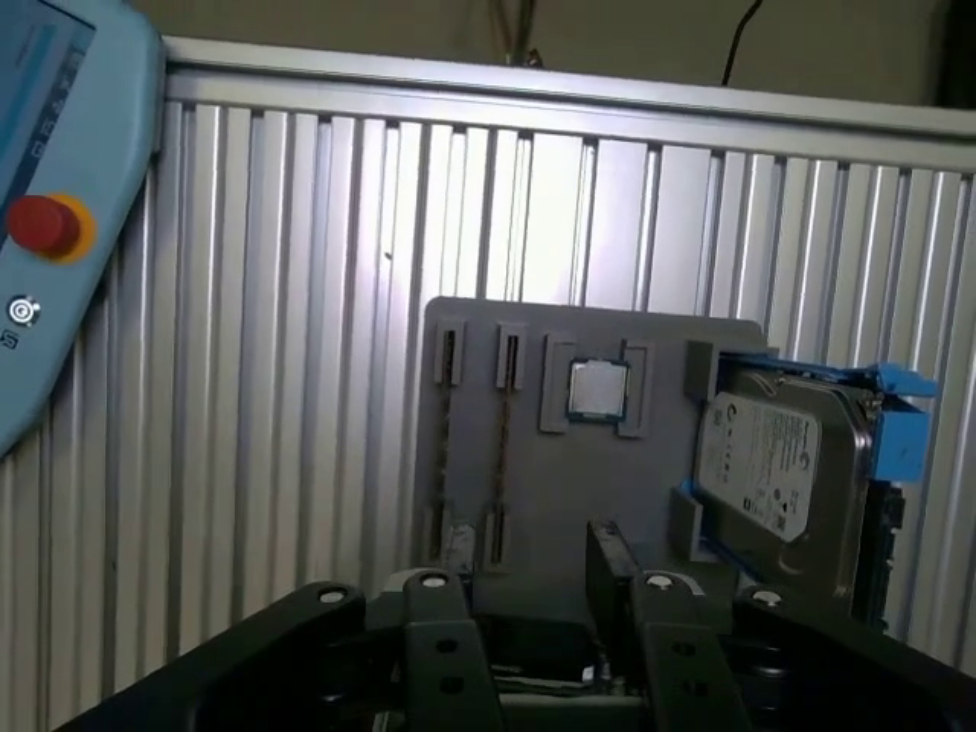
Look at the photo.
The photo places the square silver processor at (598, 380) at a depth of 35.4 cm.
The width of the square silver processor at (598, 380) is 3.4 cm.
